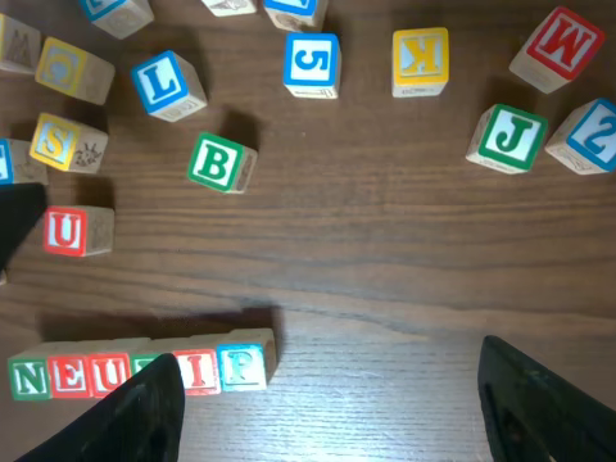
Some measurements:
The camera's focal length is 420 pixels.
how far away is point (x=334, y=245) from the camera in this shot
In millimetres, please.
276 millimetres

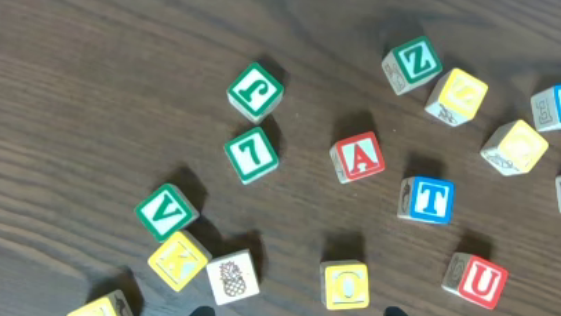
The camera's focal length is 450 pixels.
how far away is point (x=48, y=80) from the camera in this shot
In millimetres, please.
347 millimetres

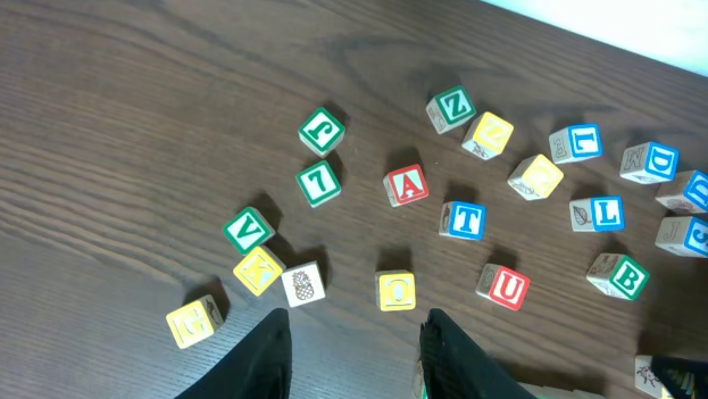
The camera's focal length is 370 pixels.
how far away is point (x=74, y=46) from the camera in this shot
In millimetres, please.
340 millimetres

